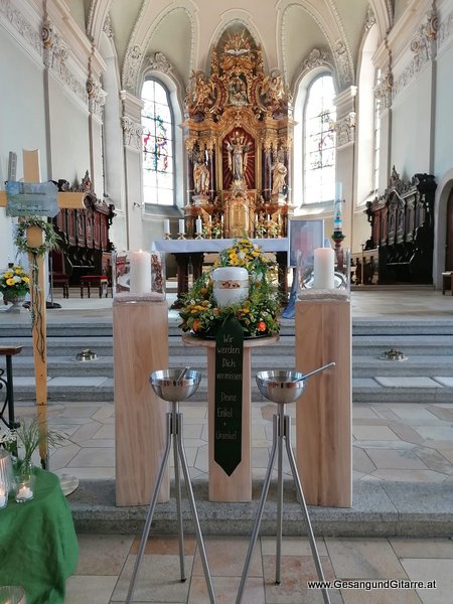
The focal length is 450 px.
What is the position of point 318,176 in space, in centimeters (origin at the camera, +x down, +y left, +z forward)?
(-472, -347, 1711)

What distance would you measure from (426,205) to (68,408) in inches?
381

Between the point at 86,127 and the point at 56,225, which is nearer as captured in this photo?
the point at 56,225

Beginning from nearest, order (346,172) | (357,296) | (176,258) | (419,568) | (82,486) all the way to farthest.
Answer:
(419,568)
(82,486)
(176,258)
(357,296)
(346,172)

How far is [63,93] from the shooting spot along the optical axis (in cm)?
1160

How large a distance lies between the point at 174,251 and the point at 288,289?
2254 millimetres

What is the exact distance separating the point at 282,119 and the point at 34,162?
15.2 m

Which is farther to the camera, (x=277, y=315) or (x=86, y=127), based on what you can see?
(x=86, y=127)

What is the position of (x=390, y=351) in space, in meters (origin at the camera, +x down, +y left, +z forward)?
(0.52, -1.71, 4.75)

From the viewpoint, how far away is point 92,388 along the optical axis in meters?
4.30

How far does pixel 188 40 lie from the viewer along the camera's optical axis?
16.9m

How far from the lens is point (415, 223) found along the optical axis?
11.3m

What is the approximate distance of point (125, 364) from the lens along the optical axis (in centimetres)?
226

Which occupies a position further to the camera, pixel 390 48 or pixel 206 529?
pixel 390 48

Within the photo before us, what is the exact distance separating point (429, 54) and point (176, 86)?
9.45 meters

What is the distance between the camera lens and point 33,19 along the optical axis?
32.9 ft

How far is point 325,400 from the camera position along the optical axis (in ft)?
7.33

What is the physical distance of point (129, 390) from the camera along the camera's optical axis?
2266 mm

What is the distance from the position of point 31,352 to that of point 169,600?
12.3ft

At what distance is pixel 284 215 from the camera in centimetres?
1611

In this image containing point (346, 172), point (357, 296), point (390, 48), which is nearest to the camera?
point (357, 296)

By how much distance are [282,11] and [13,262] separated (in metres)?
13.4

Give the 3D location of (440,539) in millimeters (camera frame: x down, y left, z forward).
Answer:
(1152, -1039, 2209)
